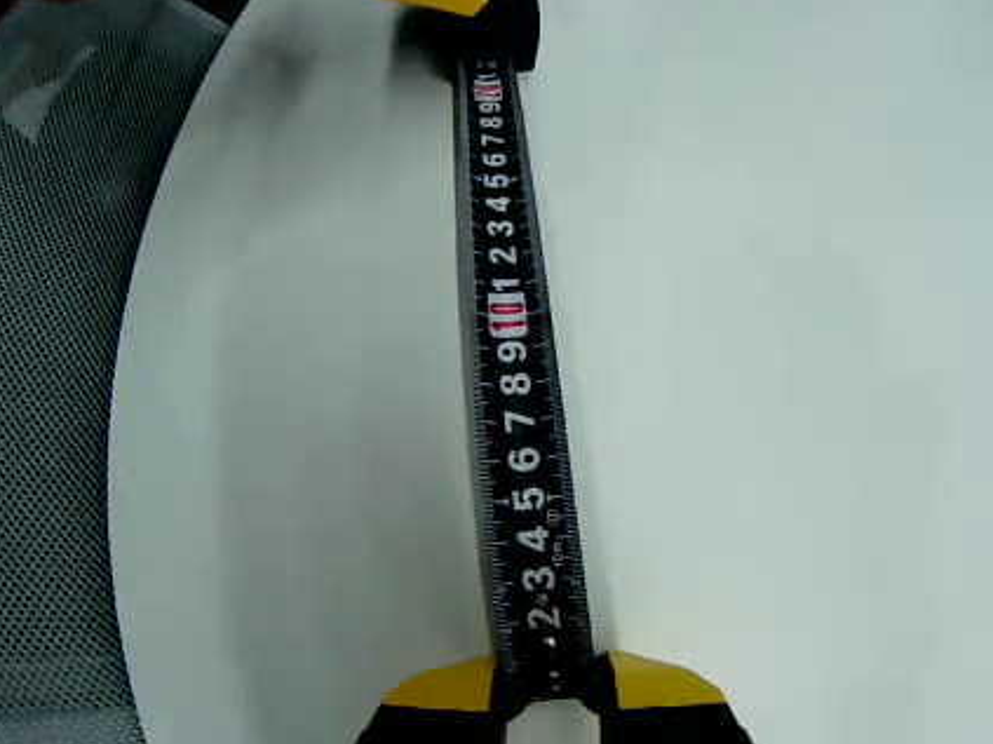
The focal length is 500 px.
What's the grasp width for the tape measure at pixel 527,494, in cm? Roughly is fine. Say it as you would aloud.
two centimetres
